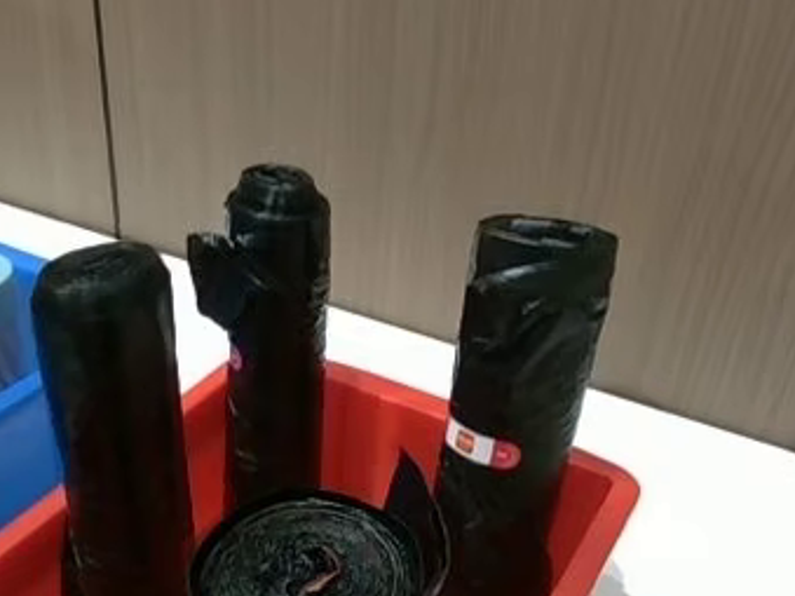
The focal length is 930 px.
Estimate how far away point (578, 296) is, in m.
0.287
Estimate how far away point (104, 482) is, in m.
0.283
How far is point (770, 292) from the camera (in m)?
0.443
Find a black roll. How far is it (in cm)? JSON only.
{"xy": [99, 303], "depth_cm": 25.7}
